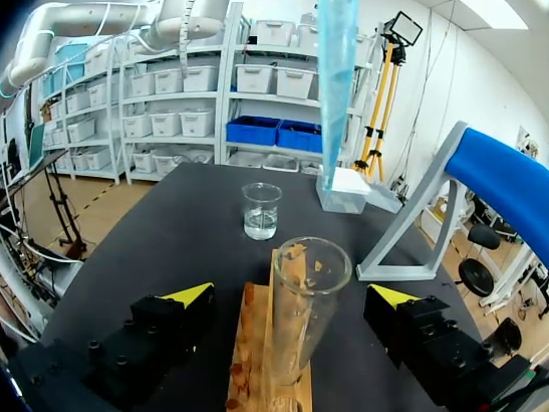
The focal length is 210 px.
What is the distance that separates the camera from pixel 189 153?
2011mm

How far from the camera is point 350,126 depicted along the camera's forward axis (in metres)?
1.96

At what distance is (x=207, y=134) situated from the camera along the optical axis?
1.81 metres

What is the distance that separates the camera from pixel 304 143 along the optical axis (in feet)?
5.34

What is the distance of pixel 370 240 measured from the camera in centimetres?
39.3

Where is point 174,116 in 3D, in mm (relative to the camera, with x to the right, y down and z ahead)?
(-942, -830, 1683)

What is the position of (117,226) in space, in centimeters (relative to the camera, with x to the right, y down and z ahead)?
(-32.4, 3.8, 34.7)

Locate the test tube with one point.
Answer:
[306, 279]

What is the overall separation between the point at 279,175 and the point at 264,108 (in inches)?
67.62

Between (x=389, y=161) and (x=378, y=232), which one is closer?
(x=378, y=232)

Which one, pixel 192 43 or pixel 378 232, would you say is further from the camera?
pixel 192 43

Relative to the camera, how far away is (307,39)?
4.177 feet

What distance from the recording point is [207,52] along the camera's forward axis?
4.969 feet

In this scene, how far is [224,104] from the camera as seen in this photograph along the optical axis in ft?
5.19

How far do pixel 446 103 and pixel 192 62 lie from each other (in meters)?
2.98

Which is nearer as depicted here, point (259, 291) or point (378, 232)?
point (259, 291)

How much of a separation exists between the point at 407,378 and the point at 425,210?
2195 millimetres

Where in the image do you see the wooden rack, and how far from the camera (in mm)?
[251, 385], 151 mm

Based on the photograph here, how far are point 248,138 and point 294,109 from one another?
2.351 ft
